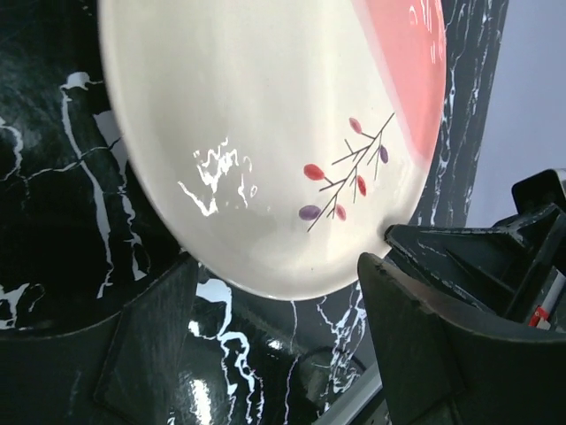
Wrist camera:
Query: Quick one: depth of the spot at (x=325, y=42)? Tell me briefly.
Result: Roughly 16.9 centimeters.
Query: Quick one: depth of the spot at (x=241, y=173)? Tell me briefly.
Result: Roughly 15.2 centimeters.
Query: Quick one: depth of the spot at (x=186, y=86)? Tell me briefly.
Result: Roughly 12.5 centimeters.
